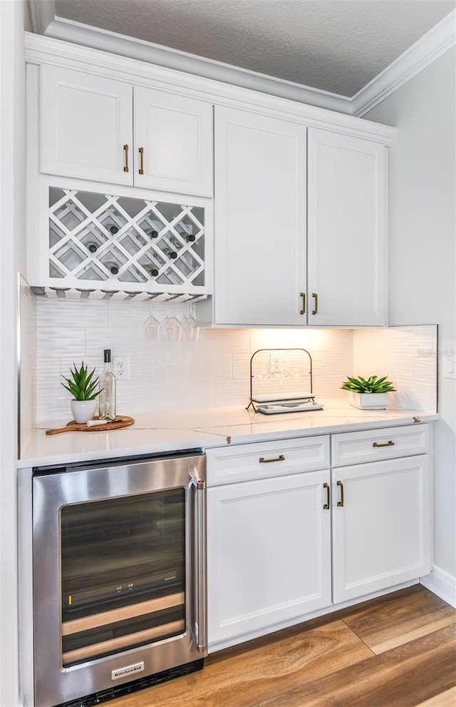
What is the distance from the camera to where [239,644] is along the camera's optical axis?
6.06 feet

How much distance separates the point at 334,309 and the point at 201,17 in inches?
61.2

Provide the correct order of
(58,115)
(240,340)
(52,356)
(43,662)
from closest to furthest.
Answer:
(43,662) → (58,115) → (52,356) → (240,340)

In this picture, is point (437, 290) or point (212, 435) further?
point (437, 290)

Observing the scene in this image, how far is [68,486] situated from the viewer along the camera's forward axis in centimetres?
147

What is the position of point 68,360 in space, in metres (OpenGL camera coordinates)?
(-0.78, -0.03, -2.11)

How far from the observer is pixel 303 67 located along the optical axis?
96.3 inches

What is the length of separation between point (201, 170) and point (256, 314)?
0.72 metres

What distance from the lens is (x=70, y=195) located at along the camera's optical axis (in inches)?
70.4

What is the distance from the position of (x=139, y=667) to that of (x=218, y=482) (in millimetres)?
721

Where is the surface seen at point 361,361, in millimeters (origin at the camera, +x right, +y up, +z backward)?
(866, -51, -2801)

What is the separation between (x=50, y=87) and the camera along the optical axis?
1739mm

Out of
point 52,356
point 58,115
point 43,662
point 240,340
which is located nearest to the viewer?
point 43,662

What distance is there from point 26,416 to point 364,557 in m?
1.65

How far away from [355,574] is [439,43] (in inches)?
103

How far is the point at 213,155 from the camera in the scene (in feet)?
6.73

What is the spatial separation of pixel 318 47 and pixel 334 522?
2.39 m

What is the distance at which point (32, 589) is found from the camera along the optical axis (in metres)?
1.45

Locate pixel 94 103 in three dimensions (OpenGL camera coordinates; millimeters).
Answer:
(-560, 1045, -1811)

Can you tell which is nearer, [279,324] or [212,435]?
[212,435]

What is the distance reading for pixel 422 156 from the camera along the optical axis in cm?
231

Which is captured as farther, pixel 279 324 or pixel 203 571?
pixel 279 324

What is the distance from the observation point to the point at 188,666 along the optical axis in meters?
1.71
